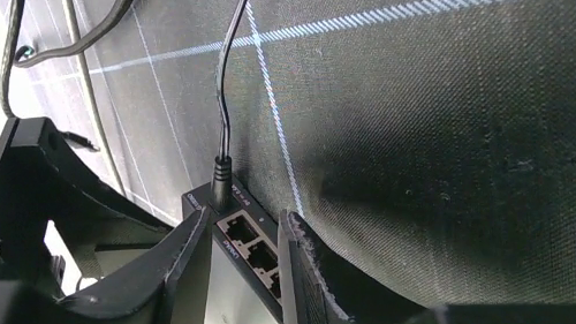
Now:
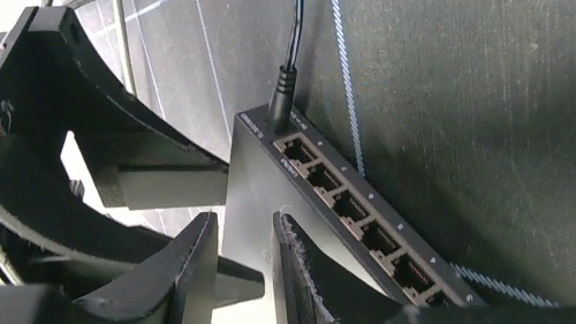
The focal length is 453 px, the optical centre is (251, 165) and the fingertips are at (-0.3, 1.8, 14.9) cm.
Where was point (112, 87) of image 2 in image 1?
[87, 180]
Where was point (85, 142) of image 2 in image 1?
[64, 227]
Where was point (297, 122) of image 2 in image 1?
[241, 198]
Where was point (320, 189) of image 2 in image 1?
[260, 270]
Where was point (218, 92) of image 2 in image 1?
[182, 159]
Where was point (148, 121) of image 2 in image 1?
[120, 209]
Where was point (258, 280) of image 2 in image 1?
out of view
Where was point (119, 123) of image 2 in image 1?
[94, 213]
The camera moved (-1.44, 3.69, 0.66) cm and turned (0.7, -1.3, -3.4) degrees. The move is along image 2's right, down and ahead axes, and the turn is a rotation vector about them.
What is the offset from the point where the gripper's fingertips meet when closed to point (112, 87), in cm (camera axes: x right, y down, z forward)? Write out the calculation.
Match in image 1: (87, 180)
Lens distortion: small
Corrected for the turn = (87, 180) rotated by (-0.7, 1.3, 3.4) degrees = (98, 176)
Parallax in y = 176 - 87 = 89 px
Pixels from centre = 176 - 165 = 11 px
Depth = (focal length · move down - pixels from centre · move ahead) / parallax = (453 · 3.69 - 11 · 0.66) / 89 = (1671.57 - 7.26) / 89 = 1664.31 / 89 = 18.7 cm
Right of the camera = (x - centre x) · depth / focal length = (112 - 251) · 18.7 / 453 = -5.7 cm
Down from the camera = (y - centre y) · depth / focal length = (87 - 165) · 18.7 / 453 = -3.2 cm
Offset = (right, down, depth) - fingertips = (-5.7, -3.2, 18.7) - (-0.3, 1.8, 14.9) = (-5.4, -5.0, 3.8) cm
Would closing now pinch that exact spot? no
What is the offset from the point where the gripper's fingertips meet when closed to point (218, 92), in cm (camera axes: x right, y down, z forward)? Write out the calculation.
Match in image 1: (182, 159)
Lens distortion: small
Corrected for the turn = (182, 159) rotated by (-0.7, 1.3, 3.4) degrees = (193, 161)
Parallax in y = 161 - 92 = 69 px
Pixels from centre = 161 - 165 = -4 px
Depth = (focal length · move down - pixels from centre · move ahead) / parallax = (453 · 3.69 - (-4) · 0.66) / 69 = (1671.57 - (-2.64)) / 69 = 1674.21 / 69 = 24.3 cm
Right of the camera = (x - centre x) · depth / focal length = (218 - 251) · 24.3 / 453 = -1.8 cm
Down from the camera = (y - centre y) · depth / focal length = (92 - 165) · 24.3 / 453 = -3.9 cm
Offset = (right, down, depth) - fingertips = (-1.8, -3.9, 24.3) - (-0.3, 1.8, 14.9) = (-1.5, -5.7, 9.4) cm
Would closing now pinch that exact spot? no
